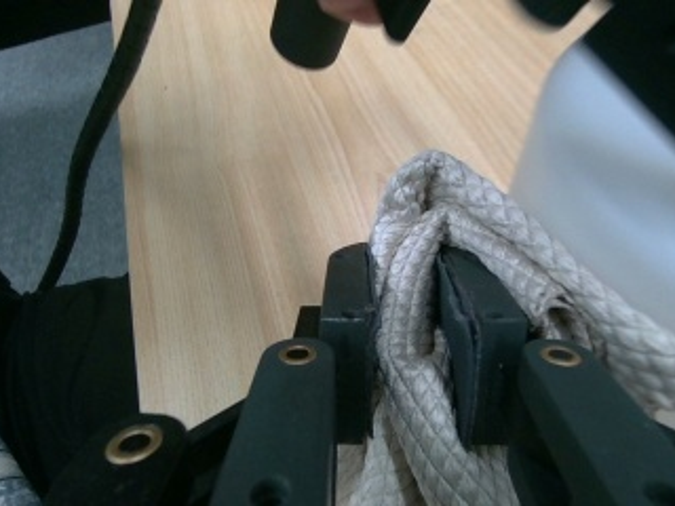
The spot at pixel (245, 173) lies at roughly 24.5 centimetres from the camera.
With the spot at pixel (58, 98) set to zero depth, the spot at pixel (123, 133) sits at -108.0 centimetres.
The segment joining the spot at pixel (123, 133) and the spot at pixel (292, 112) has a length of 10.0 centimetres.
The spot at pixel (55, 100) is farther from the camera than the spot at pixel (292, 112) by 107.9 centimetres.
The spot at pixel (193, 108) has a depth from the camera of 28.0 centimetres.
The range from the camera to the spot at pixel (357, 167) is 23.8 centimetres.
